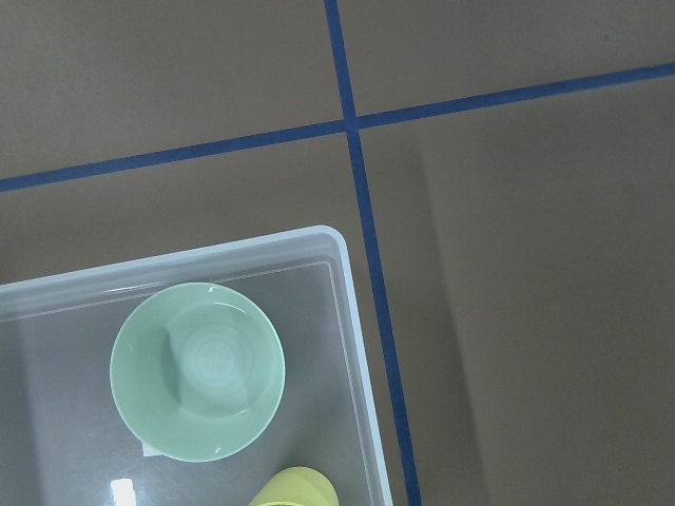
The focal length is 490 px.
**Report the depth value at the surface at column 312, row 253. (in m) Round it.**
approximately 0.37 m

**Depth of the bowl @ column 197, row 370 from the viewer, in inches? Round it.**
approximately 15 in

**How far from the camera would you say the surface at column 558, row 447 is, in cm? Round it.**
approximately 36 cm

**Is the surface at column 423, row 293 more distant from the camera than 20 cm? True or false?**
true

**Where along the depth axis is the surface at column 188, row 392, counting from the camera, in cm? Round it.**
approximately 37 cm

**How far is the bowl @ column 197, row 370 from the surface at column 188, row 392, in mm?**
approximately 18 mm

